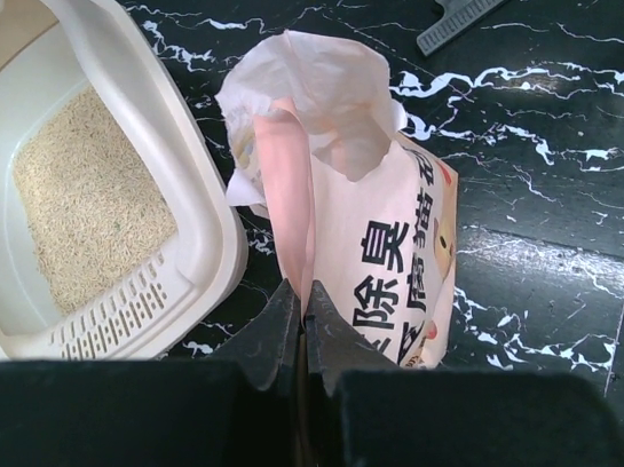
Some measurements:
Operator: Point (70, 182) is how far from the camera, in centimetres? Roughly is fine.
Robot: Point (70, 182) sits about 51 centimetres away.
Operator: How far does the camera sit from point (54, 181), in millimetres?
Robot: Somewhere near 522 millimetres.
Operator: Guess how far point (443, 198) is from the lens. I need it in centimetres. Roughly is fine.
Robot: It's about 26 centimetres away.
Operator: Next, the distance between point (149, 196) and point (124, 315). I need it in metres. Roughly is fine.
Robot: Somewhere around 0.15 metres.
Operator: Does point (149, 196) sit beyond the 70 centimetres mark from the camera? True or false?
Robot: false
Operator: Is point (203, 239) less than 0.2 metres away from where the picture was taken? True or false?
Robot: false
